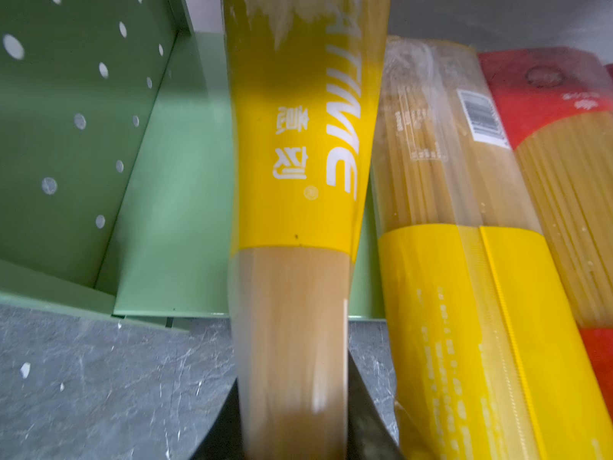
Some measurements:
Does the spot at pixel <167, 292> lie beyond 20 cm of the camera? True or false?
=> False
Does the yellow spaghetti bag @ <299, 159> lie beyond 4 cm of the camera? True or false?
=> True
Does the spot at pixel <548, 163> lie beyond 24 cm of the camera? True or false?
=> False
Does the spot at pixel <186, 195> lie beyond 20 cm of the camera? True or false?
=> False
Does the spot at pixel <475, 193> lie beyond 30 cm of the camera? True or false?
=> False
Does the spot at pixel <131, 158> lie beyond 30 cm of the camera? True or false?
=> False
